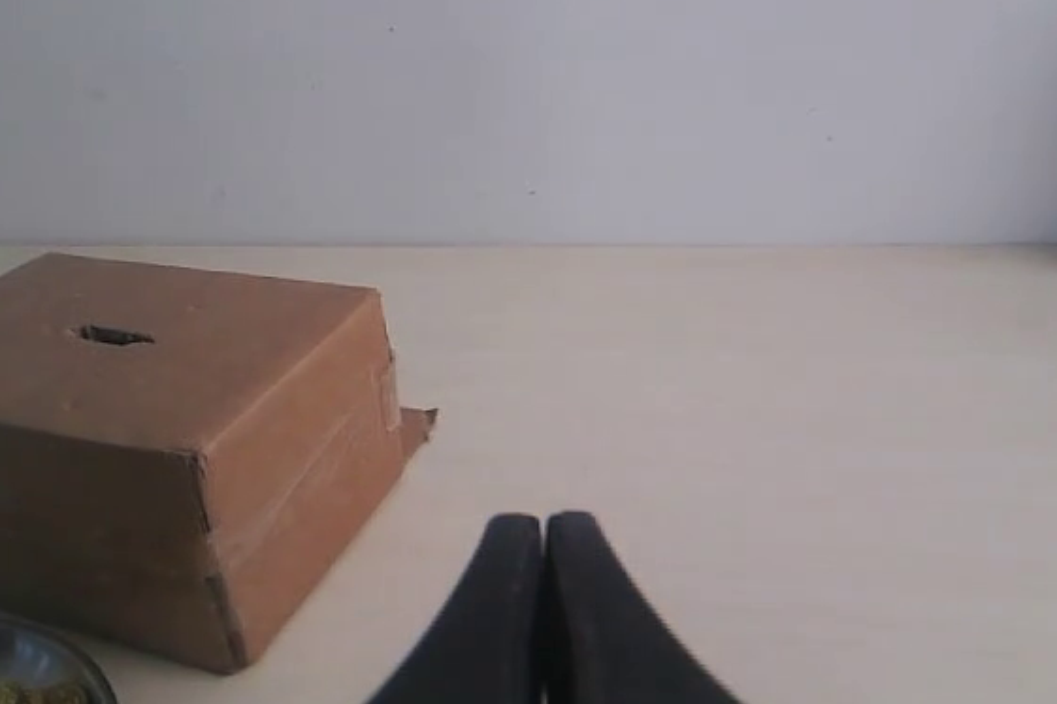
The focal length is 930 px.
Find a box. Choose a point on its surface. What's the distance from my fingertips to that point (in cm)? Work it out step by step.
Where the fingertips would meet: at (543, 585), depth ≈ 12.0 cm
Box: at (164, 441), depth ≈ 32.9 cm
Forward = object depth - fingertip depth = 32.9 - 12.0 = 20.9 cm
Right of the fingertips ≈ -13.1 cm
Down from the fingertips ≈ 0.7 cm
Straight-line distance = sqrt(forward^2 + right^2 + down^2) = sqrt(20.9^2 + (-13.1)^2 + 0.7^2) = 24.7 cm
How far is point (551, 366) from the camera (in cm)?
57.6
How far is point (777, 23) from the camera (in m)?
0.631
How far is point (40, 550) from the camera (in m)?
0.380
